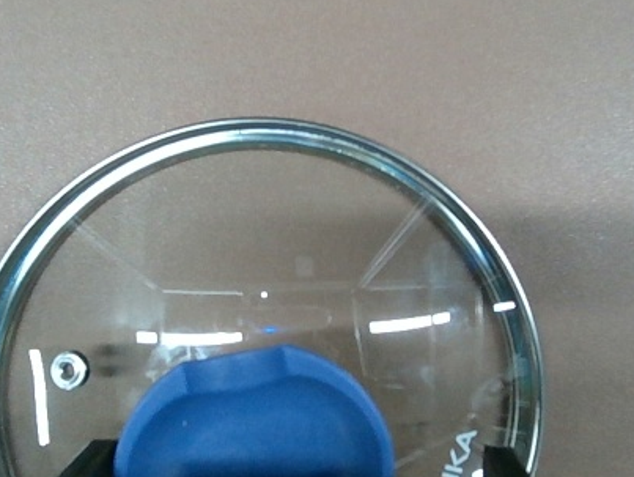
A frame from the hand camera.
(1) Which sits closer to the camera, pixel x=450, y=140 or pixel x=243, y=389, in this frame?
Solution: Pixel x=243, y=389
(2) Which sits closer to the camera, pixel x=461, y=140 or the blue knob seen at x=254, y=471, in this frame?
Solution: The blue knob seen at x=254, y=471
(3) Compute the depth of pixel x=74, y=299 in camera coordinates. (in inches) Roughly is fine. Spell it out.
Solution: Seven inches
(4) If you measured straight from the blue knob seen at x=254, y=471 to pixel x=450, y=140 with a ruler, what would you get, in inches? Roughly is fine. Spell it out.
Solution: Four inches
